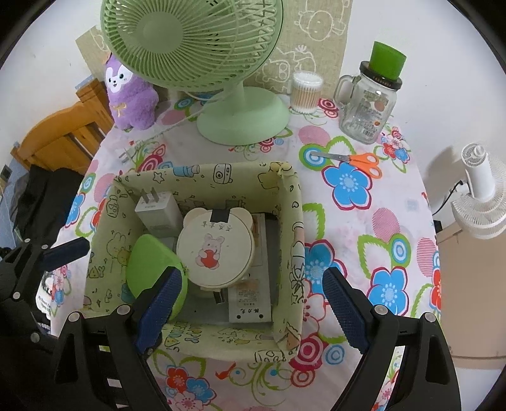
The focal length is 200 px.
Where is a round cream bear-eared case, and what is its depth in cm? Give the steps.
Pixel: (215, 242)
Endpoints: (215, 209), (216, 289)
Apparent size = √((216 − 215)² + (289 − 209)²) = 80 px
True size ≈ 7.4 cm
Depth = focal length × true size / apparent size = 200 × 7.4 / 80 = 18.5 cm
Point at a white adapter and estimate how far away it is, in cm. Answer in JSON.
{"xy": [157, 210], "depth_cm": 17.4}
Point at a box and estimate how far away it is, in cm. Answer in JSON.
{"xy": [257, 187], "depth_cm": 18.1}
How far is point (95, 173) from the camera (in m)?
0.315
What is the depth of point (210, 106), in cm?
32.1
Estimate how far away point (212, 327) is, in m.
0.167
